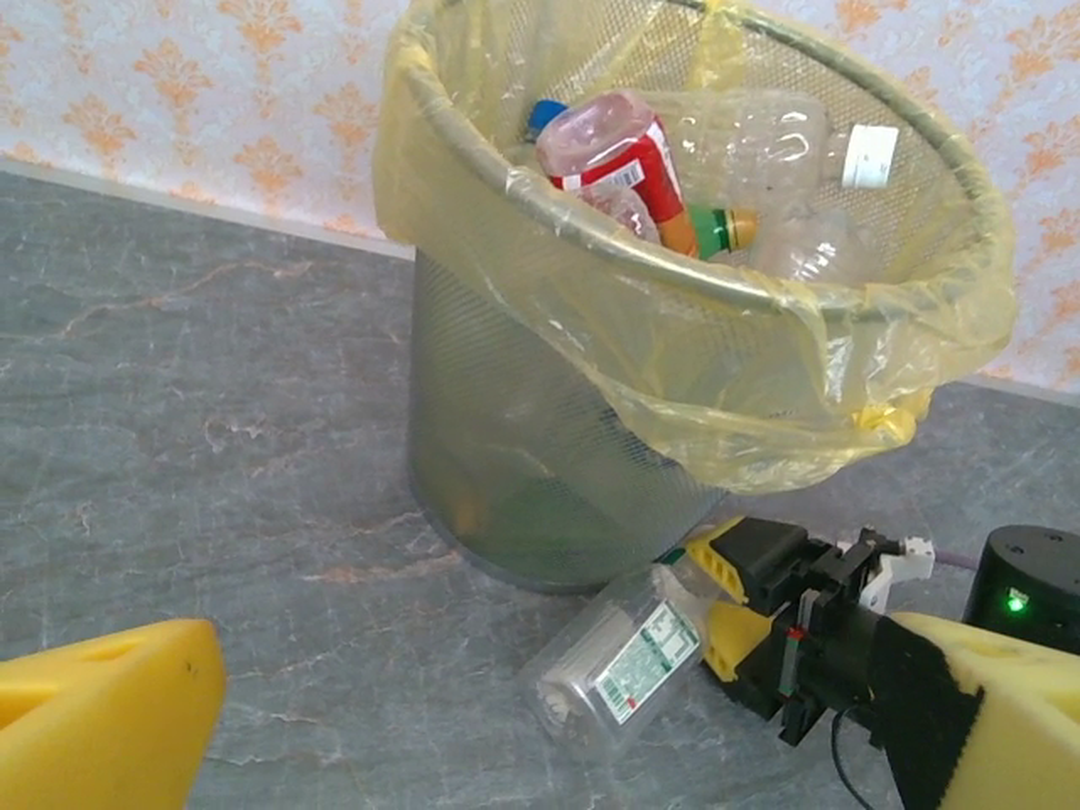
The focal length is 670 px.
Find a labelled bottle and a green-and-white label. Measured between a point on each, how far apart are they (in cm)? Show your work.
Labelled bottle: at (760, 151), depth ≈ 36.0 cm
Green-and-white label: at (665, 642), depth ≈ 36.9 cm
Gap in the image plane ≈ 27.5 cm
Depth gap = 36.9 − 36.0 = 0.9 cm
Distance = √(gap in the image plane² + depth gap²) = √(27.5² + 0.9²) = 27.5 cm
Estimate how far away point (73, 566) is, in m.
0.373
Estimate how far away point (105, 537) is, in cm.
38.8
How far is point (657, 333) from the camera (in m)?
0.216
